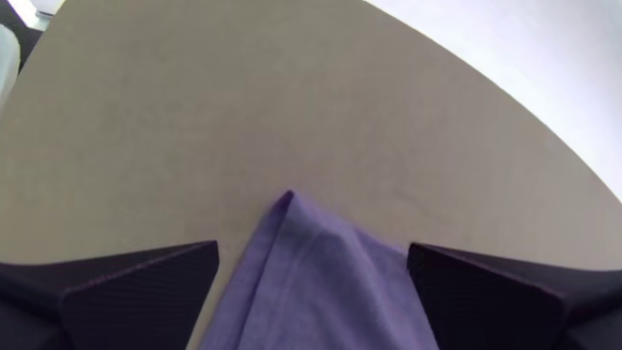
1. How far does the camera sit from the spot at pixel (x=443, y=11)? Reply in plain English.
Looking through the camera, the spot at pixel (x=443, y=11) is about 28.3 cm away.
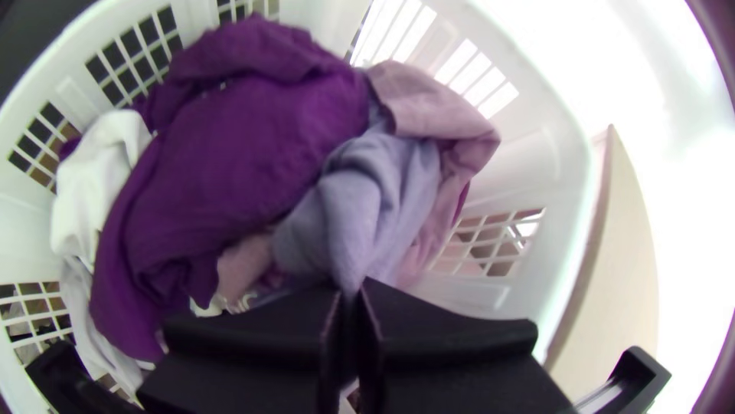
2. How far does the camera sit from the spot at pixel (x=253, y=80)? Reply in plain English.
Looking through the camera, the spot at pixel (x=253, y=80) is about 16.8 cm away.
